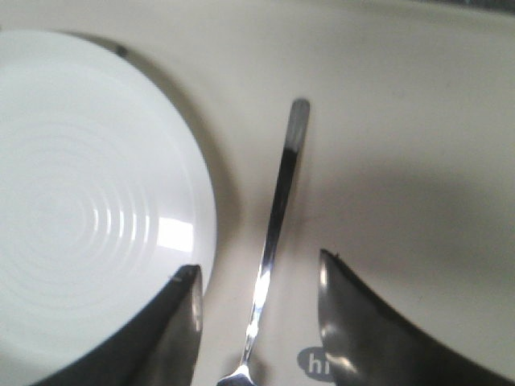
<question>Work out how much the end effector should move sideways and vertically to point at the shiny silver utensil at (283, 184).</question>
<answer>right 0.4 inches / up 0.0 inches</answer>
